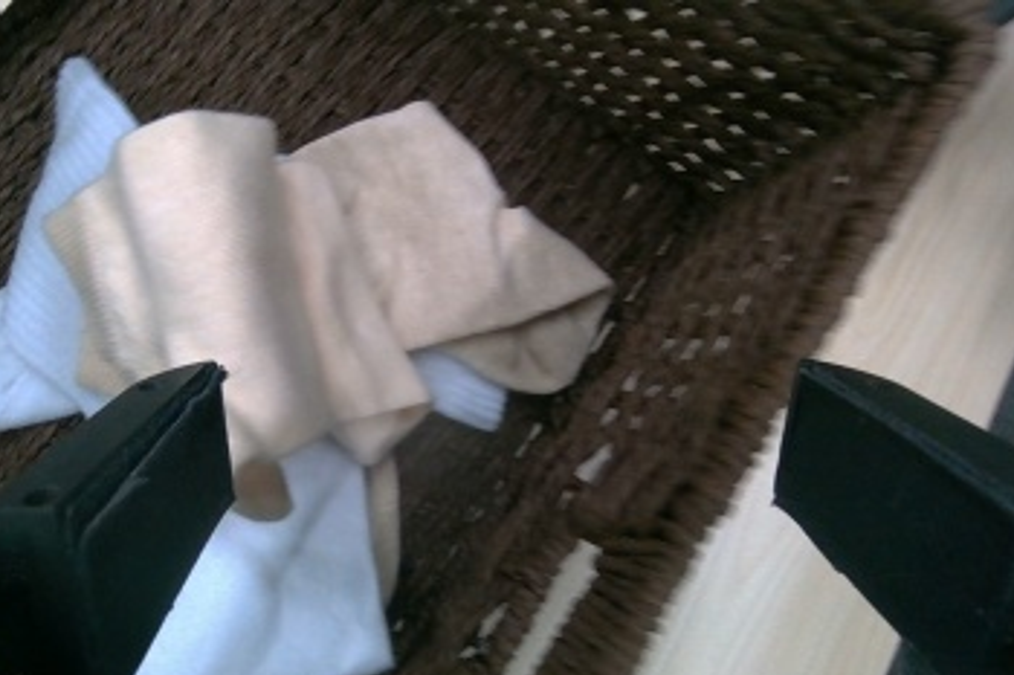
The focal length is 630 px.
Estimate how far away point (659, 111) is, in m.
0.23
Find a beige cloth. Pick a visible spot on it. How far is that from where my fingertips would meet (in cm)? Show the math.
Where the fingertips would meet: at (494, 389), depth: about 11.4 cm
Beige cloth: at (334, 256), depth: about 18.6 cm
Ahead = object depth - fingertip depth = 18.6 - 11.4 = 7.2 cm
Right of the fingertips: about -4.1 cm
Down from the fingertips: about -3.5 cm
Straight-line distance = sqrt(ahead^2 + right^2 + down^2) = sqrt(7.2^2 + (-4.1)^2 + (-3.5)^2) = 9.0 cm
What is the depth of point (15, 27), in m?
0.22
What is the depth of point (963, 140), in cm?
30.3
